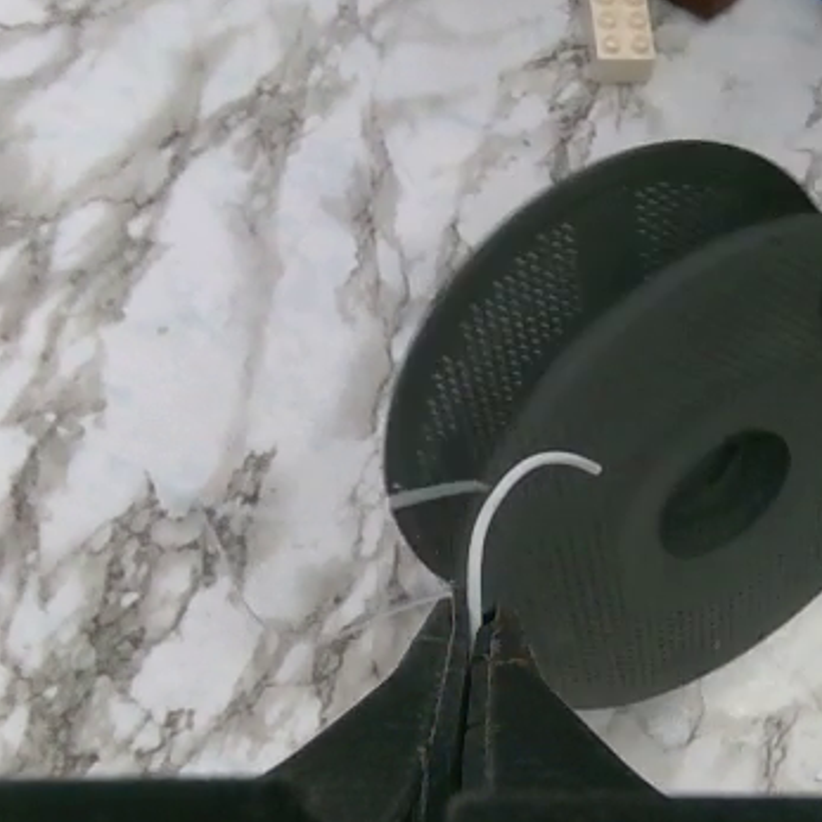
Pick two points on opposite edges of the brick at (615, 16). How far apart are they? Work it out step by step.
True size ~ 3.2 cm
Edges: (590, 18), (649, 14)
Size in pixels = sqrt((649 - 590)**2 + (18 - 14)**2) = 59 px
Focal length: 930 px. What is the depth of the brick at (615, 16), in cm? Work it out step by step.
Depth = focal length * true size / size in pixels = 930 * 3.2 / 59 = 50.4 cm
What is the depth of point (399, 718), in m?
0.10
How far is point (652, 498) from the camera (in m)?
0.29
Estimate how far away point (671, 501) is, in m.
0.31
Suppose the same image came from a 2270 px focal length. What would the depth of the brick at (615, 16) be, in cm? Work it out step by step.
Depth = focal length * true size / size in pixels = 2270 * 3.2 / 59 = 123.1 cm
